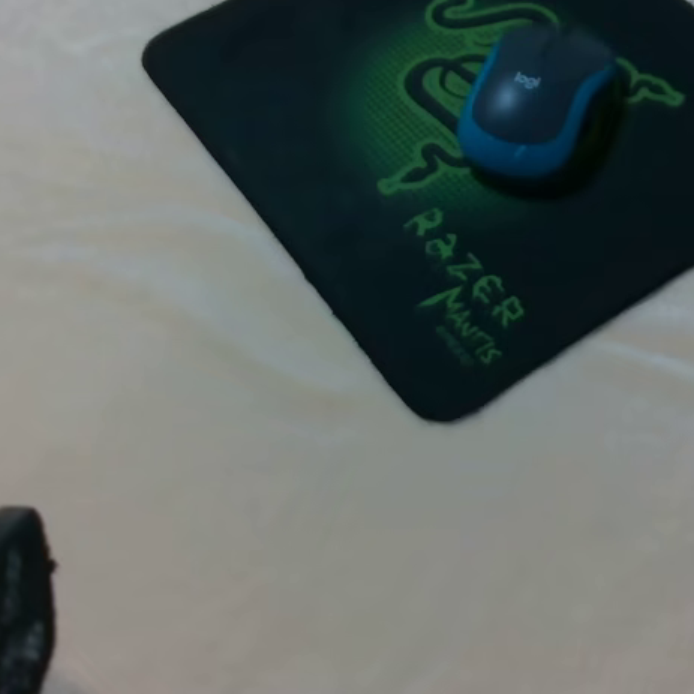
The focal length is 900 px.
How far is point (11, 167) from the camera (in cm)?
46.8
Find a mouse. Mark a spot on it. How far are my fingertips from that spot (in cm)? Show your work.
Where the fingertips would meet: at (397, 570), depth ≈ 12.0 cm
Mouse: at (541, 105), depth ≈ 40.9 cm
Ahead = object depth − fingertip depth = 40.9 − 12.0 = 28.9 cm
Right of the fingertips ≈ 7.6 cm
Down from the fingertips ≈ -13.6 cm
Total distance = √(ahead² + right² + down²) = √(28.9² + 7.6² + (-13.6)²) = 32.8 cm
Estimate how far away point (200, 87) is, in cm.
48.1
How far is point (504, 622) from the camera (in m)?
0.338
